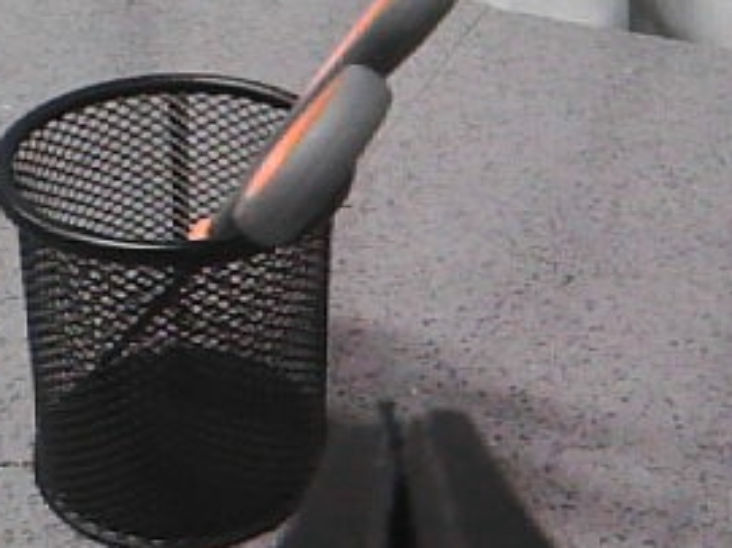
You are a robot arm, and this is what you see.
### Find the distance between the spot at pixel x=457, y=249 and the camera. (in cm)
Roughly 47.8 centimeters.

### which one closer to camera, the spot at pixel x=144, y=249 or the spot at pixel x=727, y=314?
That's the spot at pixel x=144, y=249.

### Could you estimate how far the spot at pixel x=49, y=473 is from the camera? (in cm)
Close to 36.0 centimeters.

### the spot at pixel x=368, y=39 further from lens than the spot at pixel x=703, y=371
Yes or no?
No

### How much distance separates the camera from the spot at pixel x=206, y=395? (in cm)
About 32.8 centimeters.

